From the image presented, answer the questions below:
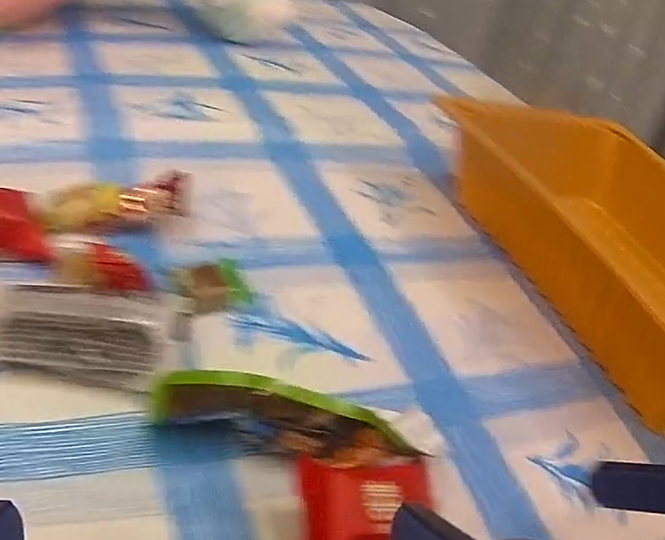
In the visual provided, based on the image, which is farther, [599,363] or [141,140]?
[141,140]

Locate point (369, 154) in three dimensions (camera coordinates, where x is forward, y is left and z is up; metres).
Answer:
(0.460, -0.027, 0.082)

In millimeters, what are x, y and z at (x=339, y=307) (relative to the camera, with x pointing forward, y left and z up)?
(316, -3, -18)

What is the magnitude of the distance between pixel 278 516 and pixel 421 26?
0.895 metres

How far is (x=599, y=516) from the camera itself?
255 millimetres

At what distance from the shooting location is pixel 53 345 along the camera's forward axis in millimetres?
227

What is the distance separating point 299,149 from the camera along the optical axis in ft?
1.428

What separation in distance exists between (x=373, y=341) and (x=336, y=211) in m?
0.109

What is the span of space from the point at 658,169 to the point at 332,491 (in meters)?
0.403

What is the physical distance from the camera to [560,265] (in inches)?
13.66

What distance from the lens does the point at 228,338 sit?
0.278 meters

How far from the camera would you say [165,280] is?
0.974ft

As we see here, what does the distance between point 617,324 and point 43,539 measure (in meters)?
0.277

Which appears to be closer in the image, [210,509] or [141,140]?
[210,509]

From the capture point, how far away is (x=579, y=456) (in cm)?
28.1

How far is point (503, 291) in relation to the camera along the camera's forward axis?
0.369m

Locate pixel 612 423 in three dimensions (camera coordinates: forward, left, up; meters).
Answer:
(0.305, -0.144, -0.072)

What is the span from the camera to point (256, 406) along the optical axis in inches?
8.59

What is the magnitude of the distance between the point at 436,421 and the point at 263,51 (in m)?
0.421

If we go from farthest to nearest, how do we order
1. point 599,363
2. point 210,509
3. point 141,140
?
point 141,140
point 599,363
point 210,509

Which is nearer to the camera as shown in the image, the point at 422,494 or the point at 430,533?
the point at 430,533

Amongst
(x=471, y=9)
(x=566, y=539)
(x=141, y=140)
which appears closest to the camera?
(x=566, y=539)

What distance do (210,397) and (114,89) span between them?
0.311 metres
